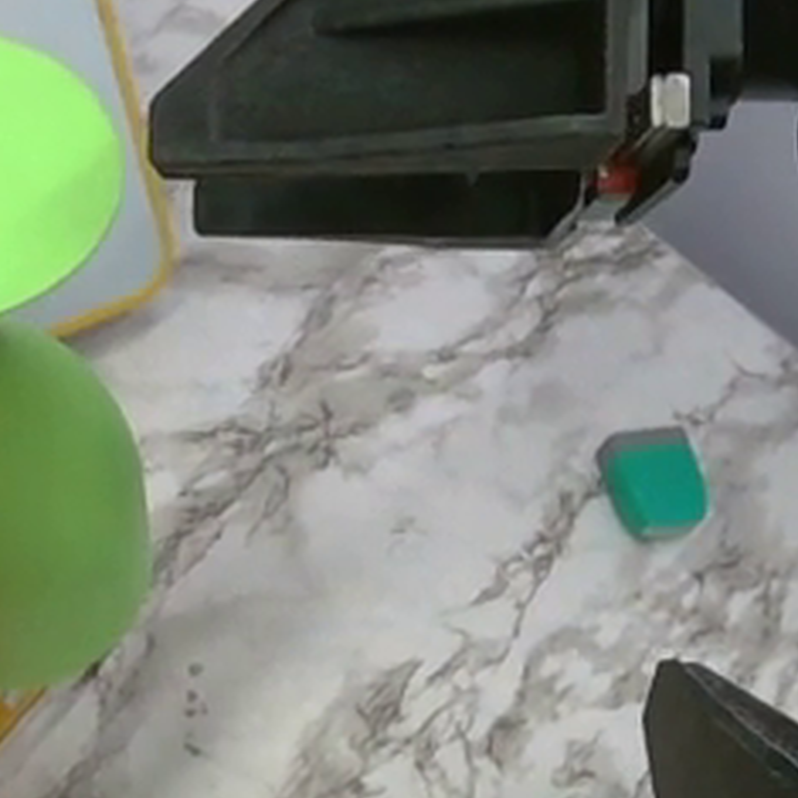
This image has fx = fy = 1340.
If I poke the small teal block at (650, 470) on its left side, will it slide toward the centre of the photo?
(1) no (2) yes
1
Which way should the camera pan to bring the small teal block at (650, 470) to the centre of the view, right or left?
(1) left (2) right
2
